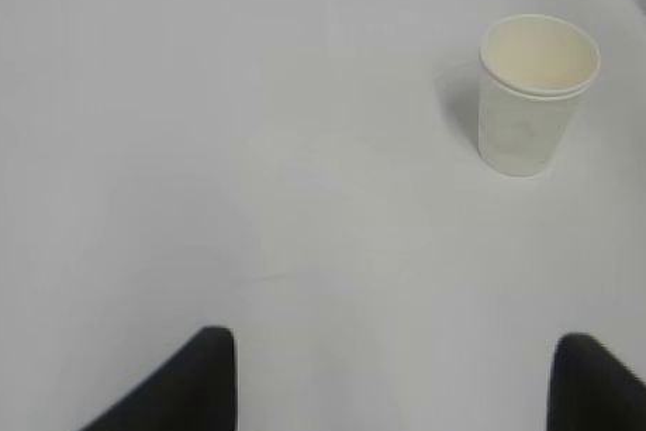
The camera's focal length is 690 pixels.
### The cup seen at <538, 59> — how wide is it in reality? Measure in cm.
6.0 cm

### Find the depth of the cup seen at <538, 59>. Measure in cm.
44.0 cm

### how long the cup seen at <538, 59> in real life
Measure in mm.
99 mm

